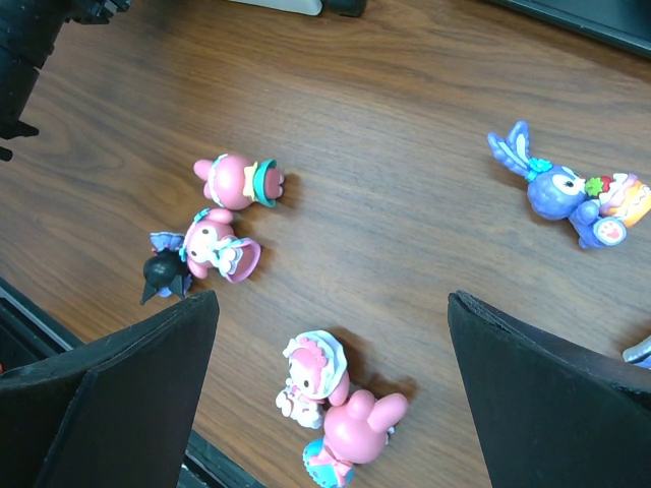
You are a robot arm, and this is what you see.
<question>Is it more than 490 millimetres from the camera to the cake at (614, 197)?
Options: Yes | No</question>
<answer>No</answer>
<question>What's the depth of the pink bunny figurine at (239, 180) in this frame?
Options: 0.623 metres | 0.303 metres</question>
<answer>0.303 metres</answer>
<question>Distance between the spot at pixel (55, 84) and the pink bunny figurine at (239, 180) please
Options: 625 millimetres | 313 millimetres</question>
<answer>313 millimetres</answer>
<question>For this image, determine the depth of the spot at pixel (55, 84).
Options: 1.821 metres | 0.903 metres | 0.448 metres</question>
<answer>0.448 metres</answer>
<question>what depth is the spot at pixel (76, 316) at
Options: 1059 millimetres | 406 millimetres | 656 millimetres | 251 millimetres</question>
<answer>406 millimetres</answer>
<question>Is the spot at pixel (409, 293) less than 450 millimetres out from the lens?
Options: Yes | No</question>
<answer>Yes</answer>
